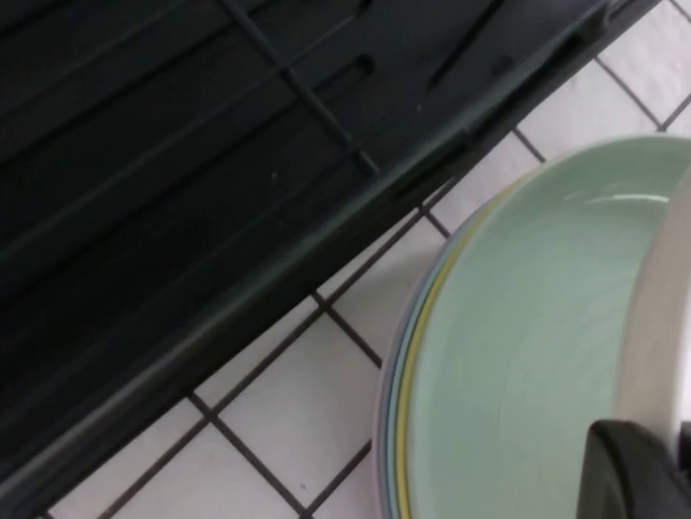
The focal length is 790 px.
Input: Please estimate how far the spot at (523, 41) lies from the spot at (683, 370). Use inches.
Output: 7.9 in
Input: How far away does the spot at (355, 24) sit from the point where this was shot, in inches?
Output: 10.1 in
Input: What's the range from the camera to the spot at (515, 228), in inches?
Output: 8.9 in
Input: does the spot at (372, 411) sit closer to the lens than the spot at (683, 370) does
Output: no
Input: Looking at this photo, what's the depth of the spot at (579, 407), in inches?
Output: 9.2 in
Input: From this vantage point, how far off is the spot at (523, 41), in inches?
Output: 10.9 in
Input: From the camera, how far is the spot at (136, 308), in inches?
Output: 8.3 in
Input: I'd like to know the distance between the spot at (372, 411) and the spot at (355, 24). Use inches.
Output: 4.9 in
